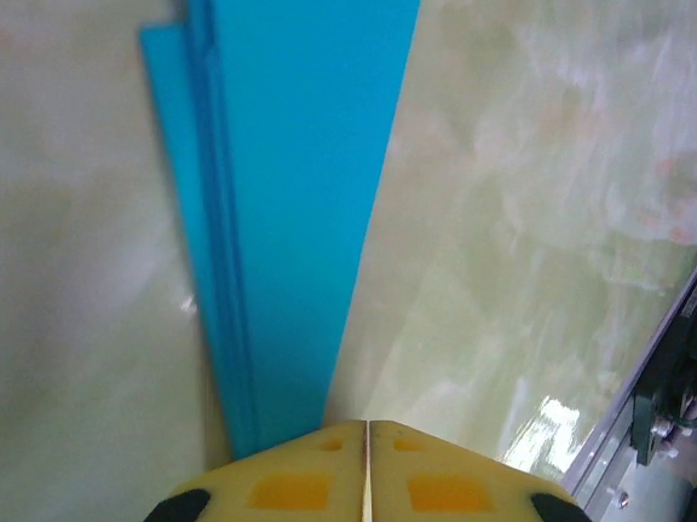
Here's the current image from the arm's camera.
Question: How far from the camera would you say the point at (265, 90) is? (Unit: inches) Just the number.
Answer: 2.6

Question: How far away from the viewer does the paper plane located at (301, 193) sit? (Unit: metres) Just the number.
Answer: 0.073

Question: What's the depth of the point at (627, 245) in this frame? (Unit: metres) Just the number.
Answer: 0.203

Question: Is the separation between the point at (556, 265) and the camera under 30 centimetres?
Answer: Yep

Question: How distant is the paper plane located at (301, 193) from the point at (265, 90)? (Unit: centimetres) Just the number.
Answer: 1.6

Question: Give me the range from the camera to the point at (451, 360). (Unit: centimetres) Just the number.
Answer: 11.8

